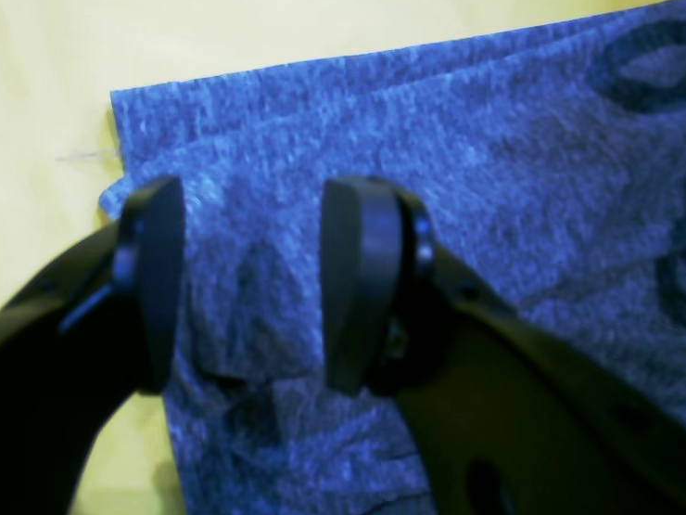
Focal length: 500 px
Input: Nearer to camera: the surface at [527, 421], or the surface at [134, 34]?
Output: the surface at [527, 421]
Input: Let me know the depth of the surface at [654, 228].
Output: 20.9 cm
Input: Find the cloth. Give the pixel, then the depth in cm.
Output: [238, 161], 16.0 cm
